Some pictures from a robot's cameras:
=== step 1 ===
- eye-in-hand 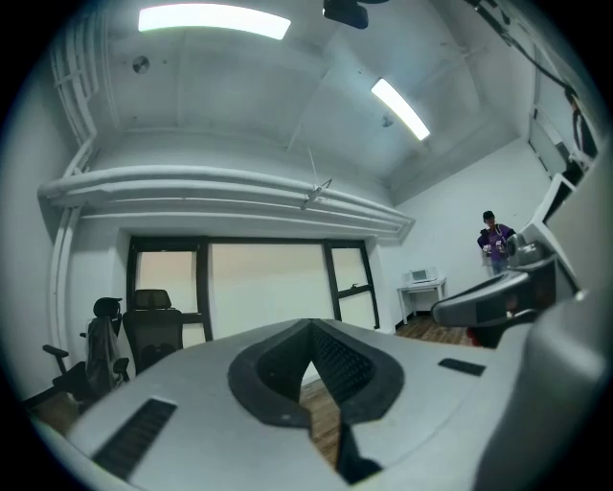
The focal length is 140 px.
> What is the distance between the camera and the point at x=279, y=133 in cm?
186 cm
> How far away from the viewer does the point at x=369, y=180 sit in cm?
285 cm
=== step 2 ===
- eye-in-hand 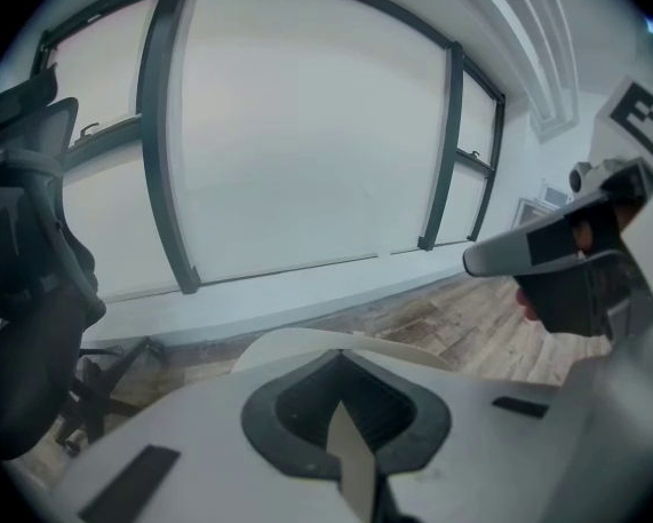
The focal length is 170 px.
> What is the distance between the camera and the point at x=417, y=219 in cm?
117 cm
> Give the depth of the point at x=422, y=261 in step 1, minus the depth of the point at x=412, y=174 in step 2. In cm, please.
149 cm
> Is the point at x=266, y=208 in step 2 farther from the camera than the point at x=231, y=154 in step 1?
no
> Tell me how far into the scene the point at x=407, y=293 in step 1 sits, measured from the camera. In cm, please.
251 cm
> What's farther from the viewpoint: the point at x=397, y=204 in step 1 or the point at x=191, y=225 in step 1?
the point at x=397, y=204 in step 1
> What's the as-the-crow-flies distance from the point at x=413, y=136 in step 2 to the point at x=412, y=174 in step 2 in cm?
24 cm
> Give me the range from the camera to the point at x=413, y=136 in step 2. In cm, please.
85 cm
